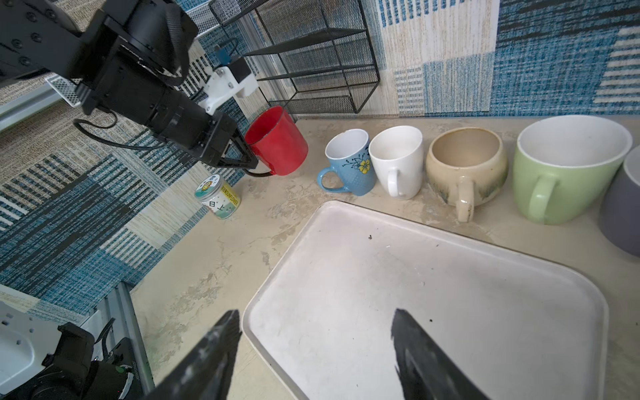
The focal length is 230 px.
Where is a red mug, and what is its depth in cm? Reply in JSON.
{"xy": [276, 142], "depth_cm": 35.8}
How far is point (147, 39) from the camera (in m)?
0.232
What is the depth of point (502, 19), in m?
0.379
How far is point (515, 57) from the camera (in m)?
0.399
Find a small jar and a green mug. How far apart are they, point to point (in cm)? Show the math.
Small jar: pixel (216, 195), depth ≈ 57.8 cm
Green mug: pixel (572, 150), depth ≈ 26.8 cm
Difference in the image plane ≈ 56.4 cm
Depth difference = 57.8 - 26.8 = 31.0 cm
Total distance = √(difference in the image plane² + depth difference²) = √(56.4² + 31.0²) = 64.4 cm
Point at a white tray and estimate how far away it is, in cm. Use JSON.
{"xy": [514, 314], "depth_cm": 24.5}
